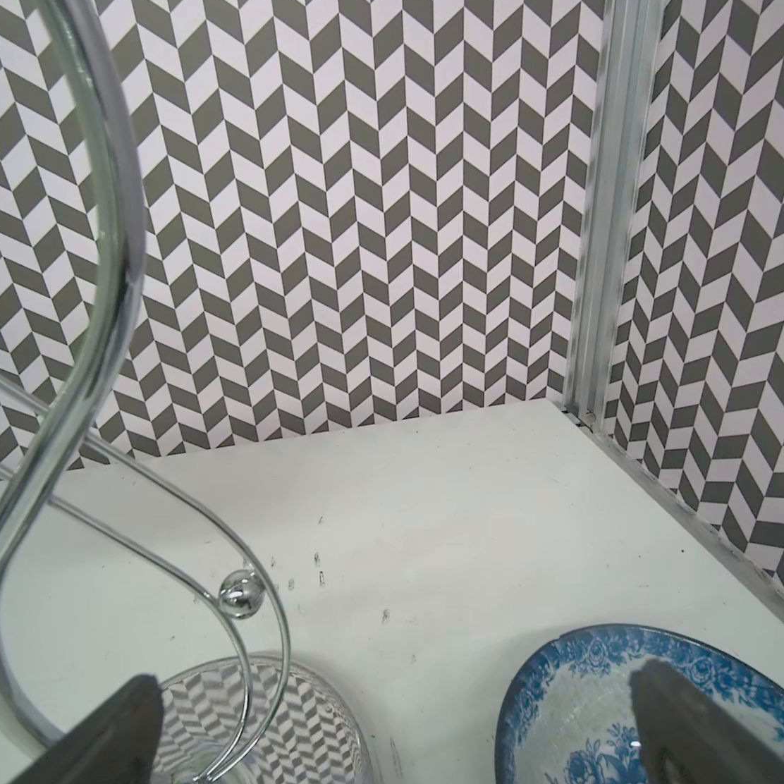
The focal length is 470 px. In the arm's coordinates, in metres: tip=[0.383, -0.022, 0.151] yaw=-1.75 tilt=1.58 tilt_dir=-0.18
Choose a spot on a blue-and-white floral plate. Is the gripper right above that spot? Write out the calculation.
Blue-and-white floral plate: pixel (572, 705)
Going straight down, the gripper lands: below the image
Offset right in the image ≈ 0.086 m
Offset up in the image ≈ 0.083 m
Image right, in the arm's axes = (cos(yaw), sin(yaw)) = (cos(-1.75), sin(-1.75)) = (-0.178, -0.984)
Image up, in the arm's axes = (-sin(yaw), cos(yaw)) = (0.984, -0.178)
Move = offset right × image right + offset up × image up = 0.086 × (-0.178, -0.984) + 0.083 × (0.984, -0.178) = (0.066, -0.099) m
Target = tip + move = (0.383, -0.022) + (0.066, -0.099) = (0.449, -0.121) m
Distance to move = √(0.066² + (-0.099)²) = 0.119 m
Lined up (within 0.02 m)? 0.119 ≥ 0.02, so no
